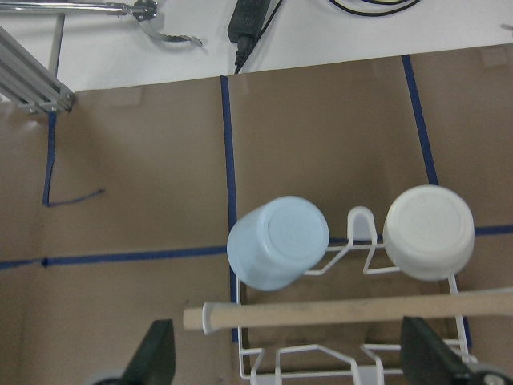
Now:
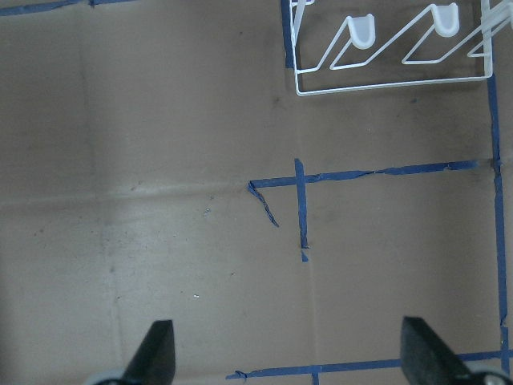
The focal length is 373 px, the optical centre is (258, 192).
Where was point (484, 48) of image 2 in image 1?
[459, 335]
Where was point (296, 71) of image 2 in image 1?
[241, 349]
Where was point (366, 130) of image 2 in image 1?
out of view
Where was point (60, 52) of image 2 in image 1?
[5, 310]
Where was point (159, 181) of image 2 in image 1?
out of view
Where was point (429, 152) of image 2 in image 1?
out of view
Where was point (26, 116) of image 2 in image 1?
out of view
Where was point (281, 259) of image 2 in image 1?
out of view
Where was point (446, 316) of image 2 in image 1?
out of view
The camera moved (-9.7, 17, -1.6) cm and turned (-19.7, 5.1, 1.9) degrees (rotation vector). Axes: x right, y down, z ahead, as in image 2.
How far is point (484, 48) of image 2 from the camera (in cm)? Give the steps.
In image 1: (459, 335)
Lens distortion: small
Corrected for the turn = (459, 335) rotated by (19.7, -5.1, -1.9) degrees = (409, 192)
Shift in y = 192 - 48 = 144 px
Pixels from centre = 192 - 192 = 0 px
Depth = (focal length * move down - pixels from centre * move ahead) / shift = (373 * 17 - 0 * (-1.6)) / 144 = (6341 - 0) / 144 = 6341 / 144 = 44.0 cm
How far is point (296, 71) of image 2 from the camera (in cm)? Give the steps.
In image 1: (241, 349)
Lens distortion: small
Corrected for the turn = (241, 349) rotated by (19.7, -5.1, -1.9) degrees = (213, 214)
Shift in y = 214 - 71 = 143 px
Pixels from centre = 214 - 192 = 22 px
Depth = (focal length * move down - pixels from centre * move ahead) / shift = (373 * 17 - 22 * (-1.6)) / 143 = (6341 - (-35.2)) / 143 = 6376.2 / 143 = 44.6 cm
